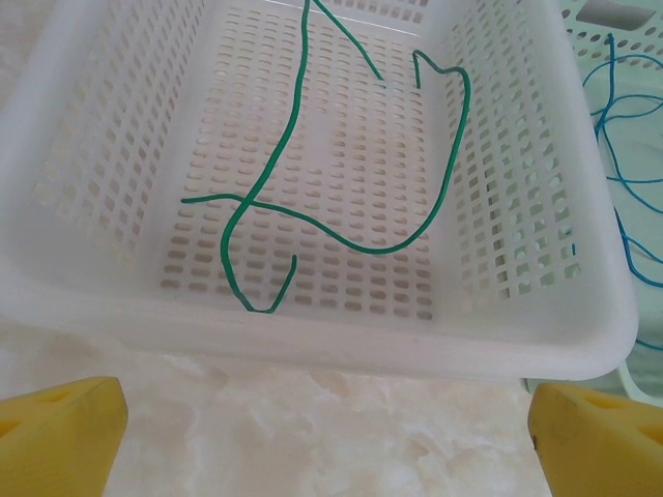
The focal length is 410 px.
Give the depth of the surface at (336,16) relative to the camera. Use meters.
0.355 m
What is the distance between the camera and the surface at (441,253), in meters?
0.281 m
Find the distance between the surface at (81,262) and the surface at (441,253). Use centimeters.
21.5 cm
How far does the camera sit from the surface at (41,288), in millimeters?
131 mm
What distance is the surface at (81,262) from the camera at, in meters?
0.183 m
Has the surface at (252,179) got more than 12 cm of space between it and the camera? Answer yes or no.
yes
